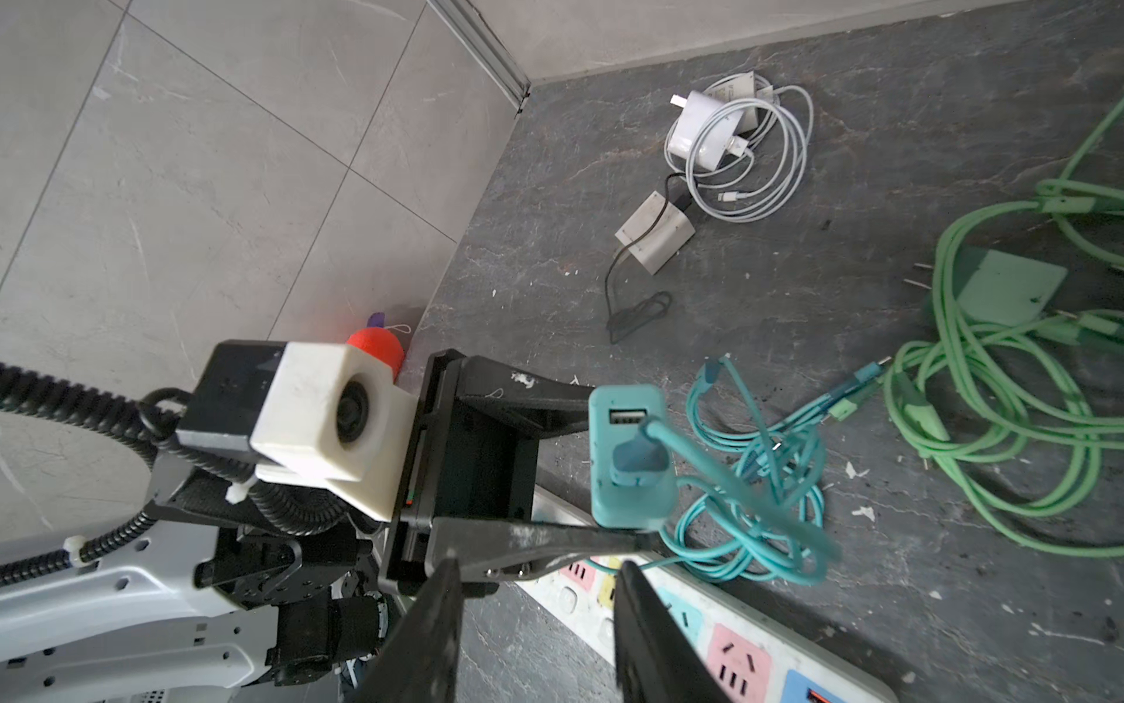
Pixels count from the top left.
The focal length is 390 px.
<question>Estimate the offset from the camera to the white power strip in meters, expressed along x forward, y left, z up.</question>
<answer>(0.236, -0.139, -0.177)</answer>
<question>Where would the white adapter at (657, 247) be in the camera's coordinate system (x forward, y left, z up)? Give x, y, z in meters.</question>
<answer>(0.378, -0.115, 0.094)</answer>
<question>Compute the position of the teal USB charger plug relative to the camera in meters. Axis convention: x forward, y left, z up.</question>
<answer>(0.120, -0.030, -0.040)</answer>
